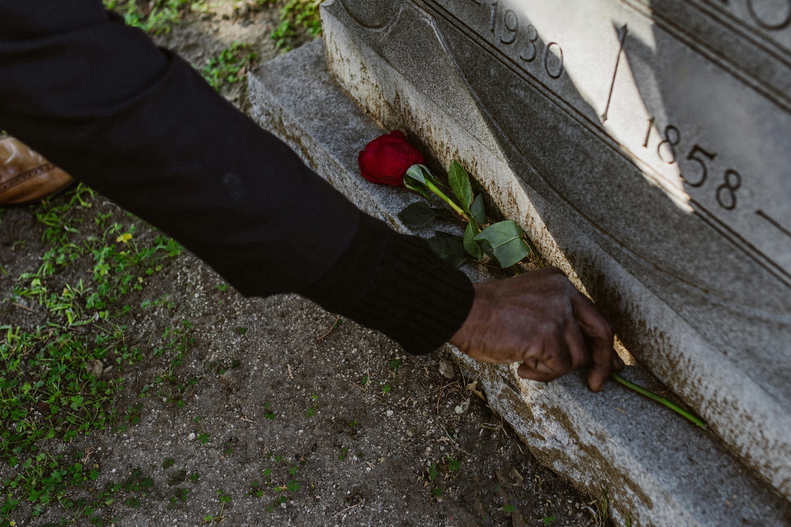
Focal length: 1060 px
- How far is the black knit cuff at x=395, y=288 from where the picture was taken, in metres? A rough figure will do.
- 0.79 m
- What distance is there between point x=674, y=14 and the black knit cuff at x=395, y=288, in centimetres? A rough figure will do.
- 29 cm
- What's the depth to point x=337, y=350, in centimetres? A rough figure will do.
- 109 cm
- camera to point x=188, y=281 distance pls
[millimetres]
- 1169 mm
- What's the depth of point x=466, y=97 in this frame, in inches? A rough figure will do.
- 39 in
